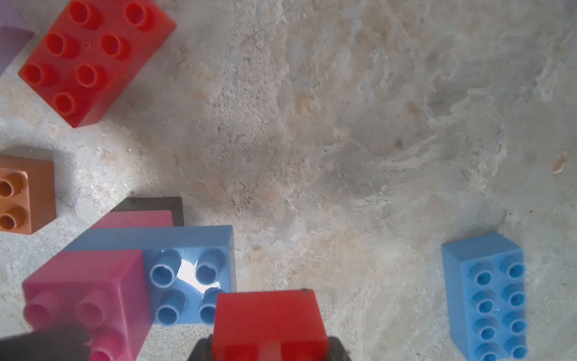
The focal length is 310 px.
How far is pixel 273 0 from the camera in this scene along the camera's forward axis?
0.478ft

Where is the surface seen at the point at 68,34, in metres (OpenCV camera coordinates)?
(-0.096, -0.059, 0.127)

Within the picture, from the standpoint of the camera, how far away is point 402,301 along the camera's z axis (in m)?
0.20

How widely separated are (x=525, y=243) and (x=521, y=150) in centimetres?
5.3

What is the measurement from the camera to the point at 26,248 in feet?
0.55

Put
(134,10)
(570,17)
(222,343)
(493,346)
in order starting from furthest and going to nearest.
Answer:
(493,346), (570,17), (134,10), (222,343)

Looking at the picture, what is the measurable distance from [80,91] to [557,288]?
0.924ft

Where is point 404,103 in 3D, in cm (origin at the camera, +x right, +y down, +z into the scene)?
(5.8, -3.7, 16.3)

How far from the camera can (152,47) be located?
0.454 ft

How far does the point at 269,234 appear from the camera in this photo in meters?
0.18

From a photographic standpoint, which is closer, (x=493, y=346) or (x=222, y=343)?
(x=222, y=343)

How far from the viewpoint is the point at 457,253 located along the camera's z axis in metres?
0.18

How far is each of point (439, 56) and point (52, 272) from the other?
0.607 feet

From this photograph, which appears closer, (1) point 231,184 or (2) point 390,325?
(1) point 231,184

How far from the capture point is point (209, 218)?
6.76 inches

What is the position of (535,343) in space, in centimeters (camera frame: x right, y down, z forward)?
(15.5, 9.6, 21.1)

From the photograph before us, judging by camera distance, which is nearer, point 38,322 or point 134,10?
point 38,322

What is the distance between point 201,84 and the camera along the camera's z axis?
15.3 cm

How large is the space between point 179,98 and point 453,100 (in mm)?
140

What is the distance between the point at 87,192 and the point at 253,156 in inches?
3.67

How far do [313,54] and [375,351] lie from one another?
172mm

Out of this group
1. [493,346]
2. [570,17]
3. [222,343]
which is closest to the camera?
[222,343]

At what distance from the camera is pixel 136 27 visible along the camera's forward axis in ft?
0.41
